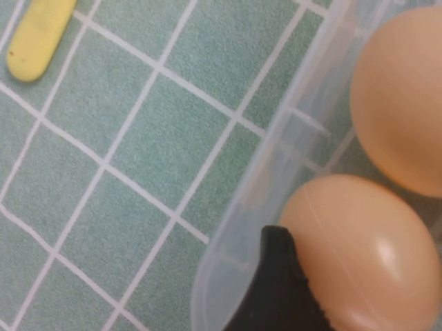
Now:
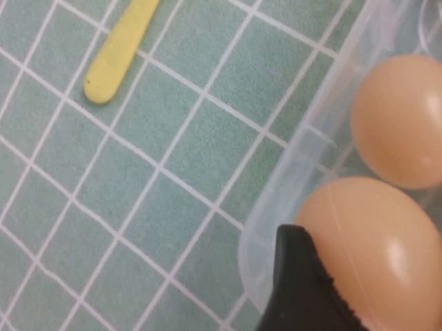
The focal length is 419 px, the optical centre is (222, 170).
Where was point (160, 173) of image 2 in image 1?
[105, 171]
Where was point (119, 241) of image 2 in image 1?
[55, 260]
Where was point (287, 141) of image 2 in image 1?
[265, 128]
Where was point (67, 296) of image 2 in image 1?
out of view
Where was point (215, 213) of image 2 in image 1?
[176, 224]
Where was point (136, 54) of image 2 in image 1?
[72, 16]
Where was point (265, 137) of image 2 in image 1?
[238, 124]
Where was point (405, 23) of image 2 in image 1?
out of view
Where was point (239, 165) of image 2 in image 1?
[206, 161]
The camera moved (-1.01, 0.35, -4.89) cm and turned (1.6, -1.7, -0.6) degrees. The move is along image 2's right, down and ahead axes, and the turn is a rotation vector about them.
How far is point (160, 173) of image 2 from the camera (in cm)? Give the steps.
Match in image 1: (105, 171)
Lens distortion: small
With the camera's turn undone = (105, 171) rotated by (-1.6, 1.7, 0.6) degrees = (118, 182)
Shift in x = 118 - 160 = -42 px
Pixels from centre = 118 - 222 = -104 px
Depth = (focal length × move right - pixels from centre × move ahead) / shift = (419 × (-1.01) - (-104) × (-4.89)) / (-42) = (-423.19 - 508.56) / (-42) = -931.75 / (-42) = 22.2 cm
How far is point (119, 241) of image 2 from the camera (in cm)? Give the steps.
Match in image 1: (55, 260)
Lens distortion: small
With the camera's turn undone = (55, 260) rotated by (-1.6, 1.7, 0.6) degrees = (67, 270)
Shift in x = 67 - 119 = -52 px
Pixels from centre = 67 - 222 = -155 px
Depth = (focal length × move right - pixels from centre × move ahead) / shift = (419 × (-1.01) - (-155) × (-4.89)) / (-52) = (-423.19 - 757.95) / (-52) = -1181.14 / (-52) = 22.7 cm
